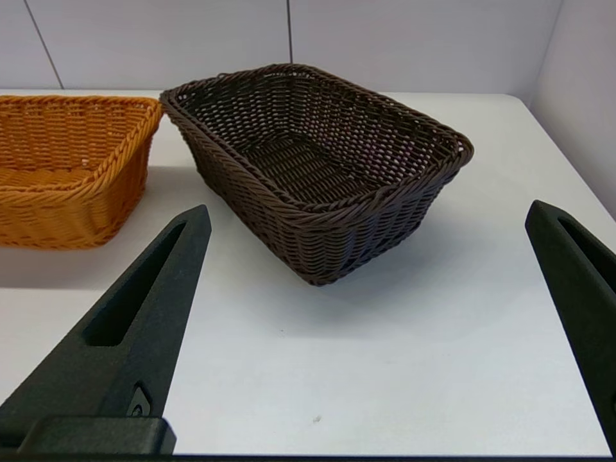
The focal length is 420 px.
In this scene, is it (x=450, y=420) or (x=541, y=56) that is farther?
(x=541, y=56)

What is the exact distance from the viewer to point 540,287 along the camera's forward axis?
33.5 cm

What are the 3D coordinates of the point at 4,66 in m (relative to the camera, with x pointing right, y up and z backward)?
(-0.513, 0.280, -0.729)

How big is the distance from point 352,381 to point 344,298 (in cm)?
7.7

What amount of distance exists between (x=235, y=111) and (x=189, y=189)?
0.109 m

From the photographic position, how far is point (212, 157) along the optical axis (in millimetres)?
368

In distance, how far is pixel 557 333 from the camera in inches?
11.69

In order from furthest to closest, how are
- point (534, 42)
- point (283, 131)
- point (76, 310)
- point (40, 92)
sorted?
point (40, 92)
point (534, 42)
point (283, 131)
point (76, 310)

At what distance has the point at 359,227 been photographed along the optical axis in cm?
31.2

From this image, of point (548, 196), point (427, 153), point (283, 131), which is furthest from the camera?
point (283, 131)

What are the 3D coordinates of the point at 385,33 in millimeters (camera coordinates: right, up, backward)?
(121, 306, -636)

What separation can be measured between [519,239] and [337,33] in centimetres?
43.5

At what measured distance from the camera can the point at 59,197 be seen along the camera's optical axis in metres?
0.349

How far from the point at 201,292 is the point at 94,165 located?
0.274 metres

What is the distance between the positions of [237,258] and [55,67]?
22.73 inches

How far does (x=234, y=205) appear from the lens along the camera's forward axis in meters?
0.419

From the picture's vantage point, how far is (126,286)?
0.302 ft

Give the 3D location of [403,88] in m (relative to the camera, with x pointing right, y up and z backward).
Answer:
(0.162, 0.240, -0.692)

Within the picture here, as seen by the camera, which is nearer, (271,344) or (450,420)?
(450,420)

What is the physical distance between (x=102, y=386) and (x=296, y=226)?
229 mm

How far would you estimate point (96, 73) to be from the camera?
721 millimetres

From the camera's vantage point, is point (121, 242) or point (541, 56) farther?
point (541, 56)

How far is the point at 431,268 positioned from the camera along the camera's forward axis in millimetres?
361
